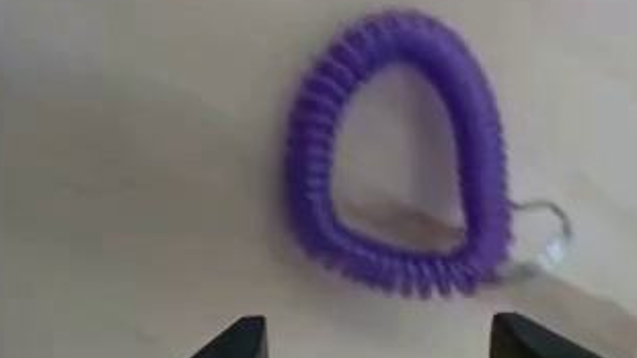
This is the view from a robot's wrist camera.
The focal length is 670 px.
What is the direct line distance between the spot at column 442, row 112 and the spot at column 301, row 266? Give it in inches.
My estimate is 1.7 inches.
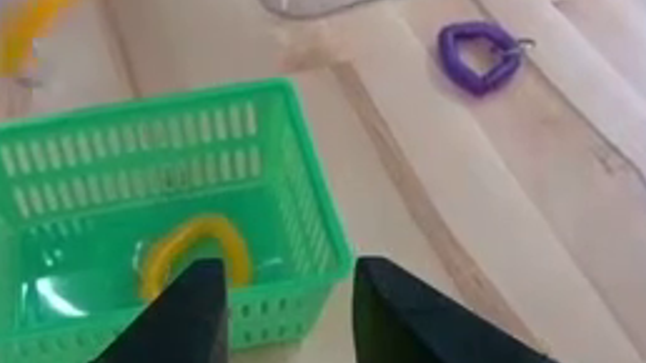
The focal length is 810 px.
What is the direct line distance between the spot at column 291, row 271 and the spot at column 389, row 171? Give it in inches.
My estimate is 3.2 inches.
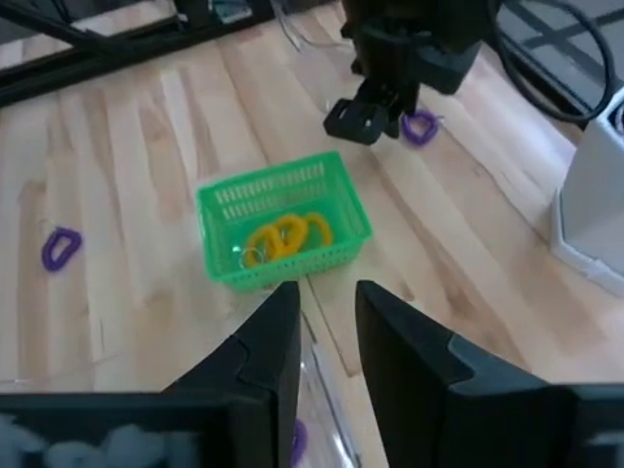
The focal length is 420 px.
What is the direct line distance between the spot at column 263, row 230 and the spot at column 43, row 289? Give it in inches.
My estimate is 9.8 inches.
